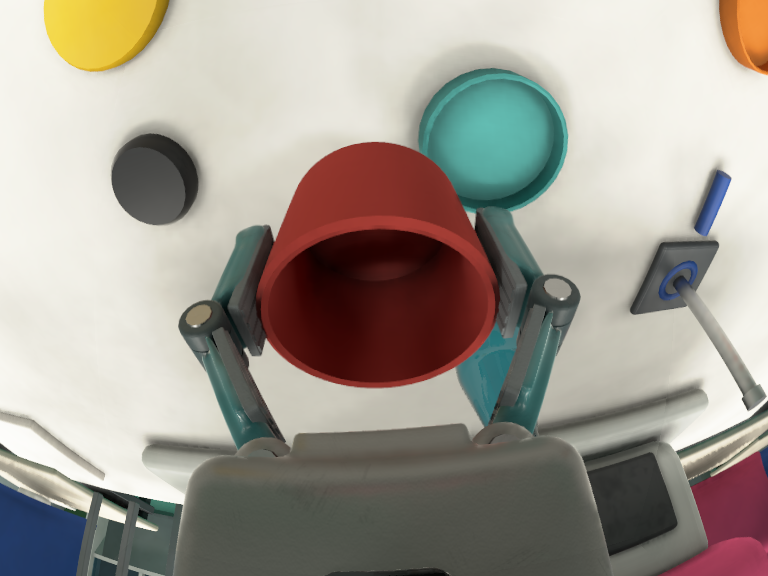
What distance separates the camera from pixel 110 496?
1.59 m

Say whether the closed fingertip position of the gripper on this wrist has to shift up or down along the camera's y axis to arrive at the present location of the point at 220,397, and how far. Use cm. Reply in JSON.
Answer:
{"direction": "down", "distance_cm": 4.2}

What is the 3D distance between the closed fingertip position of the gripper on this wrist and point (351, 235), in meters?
0.04

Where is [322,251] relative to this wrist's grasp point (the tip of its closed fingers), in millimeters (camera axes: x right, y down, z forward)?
(-26, -4, 36)

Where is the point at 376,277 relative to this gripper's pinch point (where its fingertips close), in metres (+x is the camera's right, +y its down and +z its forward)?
(-0.001, 0.008, 0.049)

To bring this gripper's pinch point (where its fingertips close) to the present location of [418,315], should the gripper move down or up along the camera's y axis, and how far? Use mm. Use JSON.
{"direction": "down", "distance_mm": 26}

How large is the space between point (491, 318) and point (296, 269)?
82 mm

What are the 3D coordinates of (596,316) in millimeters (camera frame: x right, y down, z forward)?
(212, 28, 327)

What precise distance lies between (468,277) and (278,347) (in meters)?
0.07

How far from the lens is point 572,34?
0.16 metres

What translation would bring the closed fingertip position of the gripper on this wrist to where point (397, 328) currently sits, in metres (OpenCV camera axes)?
(0.009, 0.031, 0.027)

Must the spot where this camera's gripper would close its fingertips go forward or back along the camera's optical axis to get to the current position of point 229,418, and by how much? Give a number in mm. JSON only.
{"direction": "back", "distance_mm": 54}

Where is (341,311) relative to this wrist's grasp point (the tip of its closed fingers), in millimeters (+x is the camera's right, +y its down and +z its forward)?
(-16, 24, 30)

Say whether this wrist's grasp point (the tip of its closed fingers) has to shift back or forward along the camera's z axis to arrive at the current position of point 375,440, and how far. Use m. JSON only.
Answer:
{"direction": "back", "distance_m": 0.075}

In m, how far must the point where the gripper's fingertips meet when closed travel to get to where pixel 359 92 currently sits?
0.11

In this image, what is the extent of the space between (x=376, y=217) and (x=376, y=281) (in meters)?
0.09

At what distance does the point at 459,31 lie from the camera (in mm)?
163

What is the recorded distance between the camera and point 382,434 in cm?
6.2

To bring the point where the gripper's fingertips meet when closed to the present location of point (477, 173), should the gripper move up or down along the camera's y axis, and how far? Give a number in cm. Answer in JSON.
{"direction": "up", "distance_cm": 5.9}

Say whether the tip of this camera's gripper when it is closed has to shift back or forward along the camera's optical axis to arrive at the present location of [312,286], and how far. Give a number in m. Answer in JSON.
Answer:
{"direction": "forward", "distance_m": 0.026}
